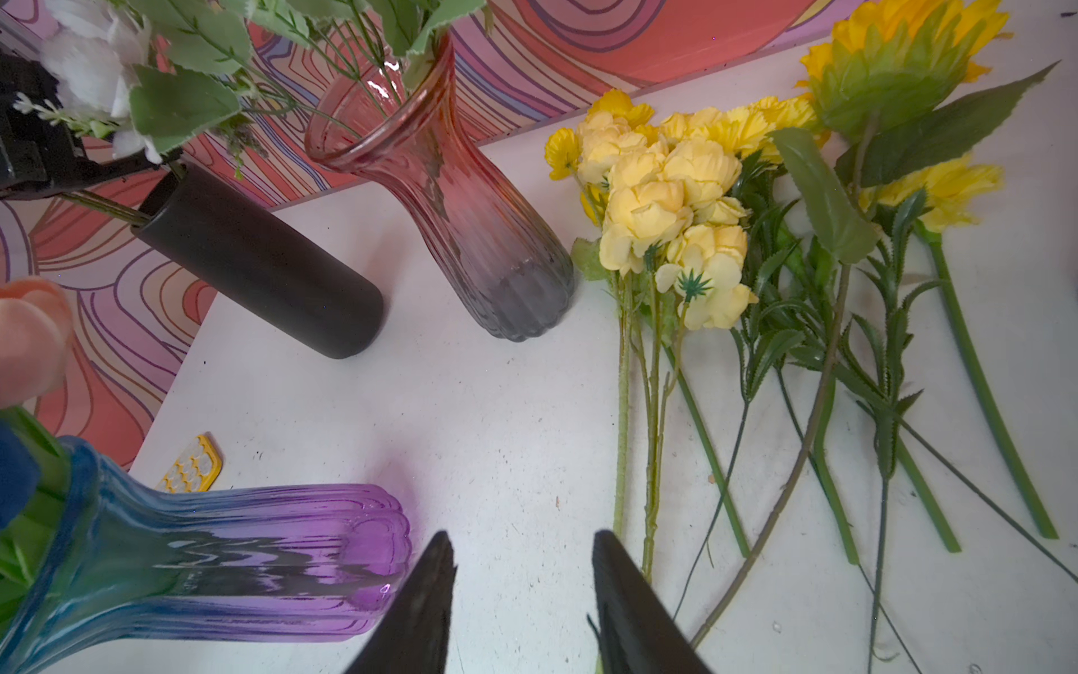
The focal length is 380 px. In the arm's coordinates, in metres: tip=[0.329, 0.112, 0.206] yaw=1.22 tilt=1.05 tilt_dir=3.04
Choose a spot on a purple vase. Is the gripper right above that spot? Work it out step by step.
Purple vase: pixel (261, 561)
Going straight down, the gripper lands at: (637, 566)
Error right in the picture ≈ -0.208 m
Error up in the picture ≈ 0.000 m
Picture right, in the arm's axes = (cos(yaw), sin(yaw)) = (cos(1.22), sin(1.22)) = (0.344, 0.939)
Picture up, in the arm's axes = (-sin(yaw), cos(yaw)) = (-0.939, 0.344)
Move = error right · picture right + error up · picture up = -0.208 · (0.344, 0.939) + 0.000 · (-0.939, 0.344) = (-0.072, -0.195) m
Goal = tip + move = (0.329, 0.112) + (-0.072, -0.195) = (0.257, -0.083) m
Length of the move = √((-0.072)² + (-0.195)²) = 0.208 m
Lined up (within 0.02 m)? 0.208 ≥ 0.02, so no
